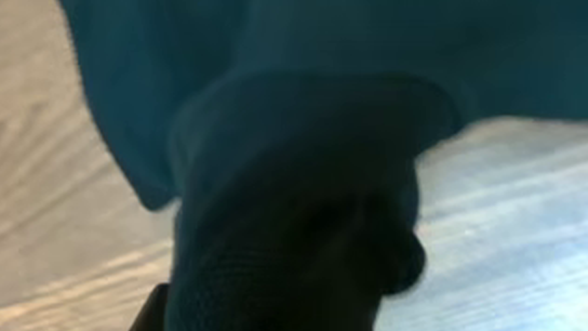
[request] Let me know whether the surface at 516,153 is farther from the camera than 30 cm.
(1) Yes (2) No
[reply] (1)
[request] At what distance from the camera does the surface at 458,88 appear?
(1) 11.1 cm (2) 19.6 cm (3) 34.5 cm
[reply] (3)
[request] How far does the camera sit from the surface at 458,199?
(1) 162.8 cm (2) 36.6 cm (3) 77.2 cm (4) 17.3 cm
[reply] (2)
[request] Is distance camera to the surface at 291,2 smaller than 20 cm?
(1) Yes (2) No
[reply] (2)
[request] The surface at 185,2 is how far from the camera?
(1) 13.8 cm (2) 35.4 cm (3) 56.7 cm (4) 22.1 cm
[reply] (2)
